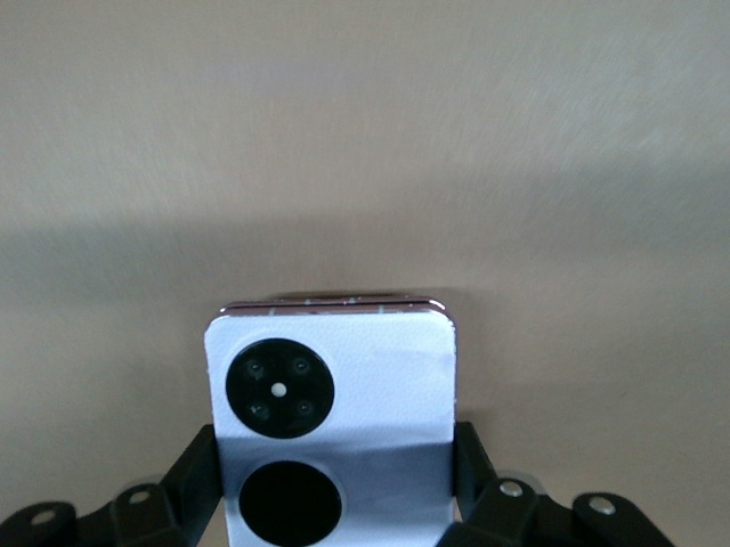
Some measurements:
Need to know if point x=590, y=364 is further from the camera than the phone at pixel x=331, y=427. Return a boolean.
true
